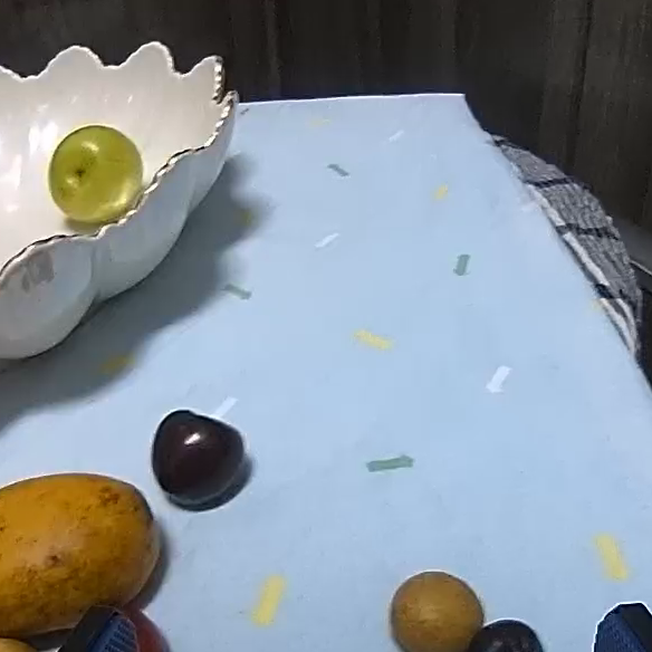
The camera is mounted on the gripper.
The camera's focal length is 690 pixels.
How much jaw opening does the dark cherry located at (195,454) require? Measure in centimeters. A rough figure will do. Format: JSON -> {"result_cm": 3}
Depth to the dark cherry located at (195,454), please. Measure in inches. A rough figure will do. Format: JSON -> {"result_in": 8}
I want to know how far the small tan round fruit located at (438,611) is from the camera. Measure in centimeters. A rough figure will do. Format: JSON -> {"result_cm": 16}
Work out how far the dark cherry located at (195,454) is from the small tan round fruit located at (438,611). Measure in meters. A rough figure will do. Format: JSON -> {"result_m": 0.08}
